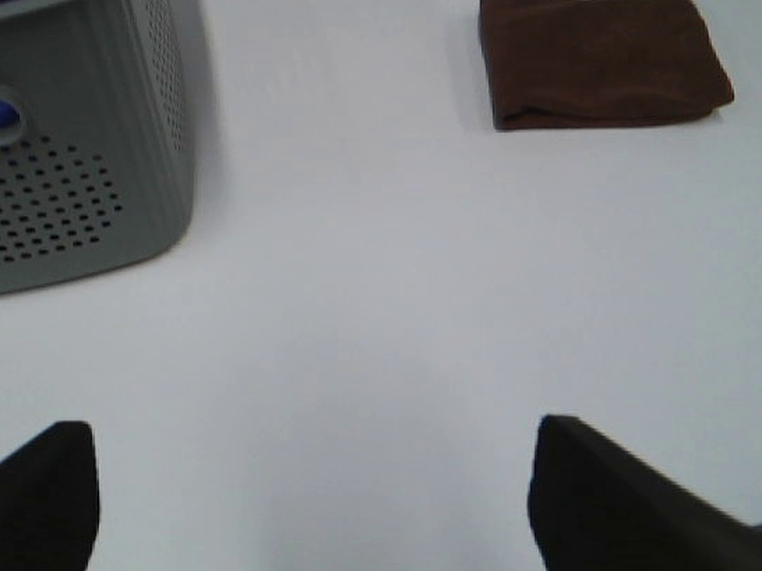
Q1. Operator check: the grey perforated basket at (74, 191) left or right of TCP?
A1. Left.

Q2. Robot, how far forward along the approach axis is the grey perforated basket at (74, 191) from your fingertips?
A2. 0.285 meters.

